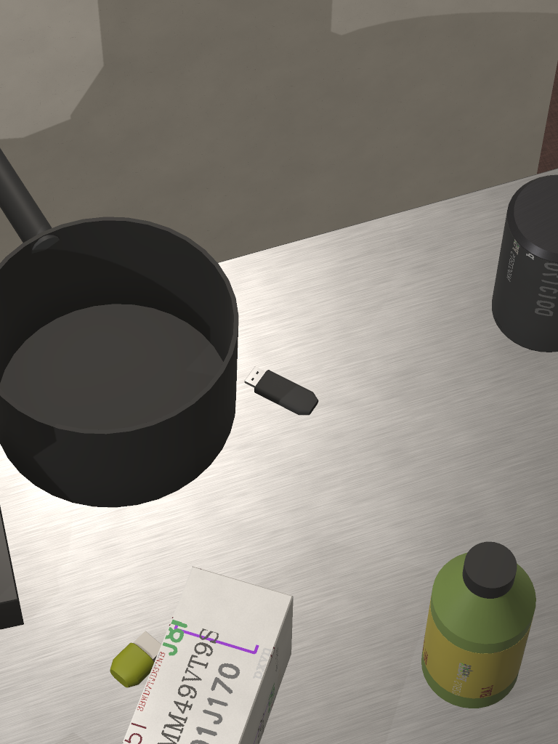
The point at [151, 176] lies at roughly 1.84 m from the camera.
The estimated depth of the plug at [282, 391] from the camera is 1.33 m.
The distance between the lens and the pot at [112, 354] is 1.35 m.
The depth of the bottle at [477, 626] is 1.13 m.
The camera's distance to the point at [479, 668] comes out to 1.16 m.
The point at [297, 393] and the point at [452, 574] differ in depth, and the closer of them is the point at [452, 574].
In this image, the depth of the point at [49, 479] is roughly 1.27 m.
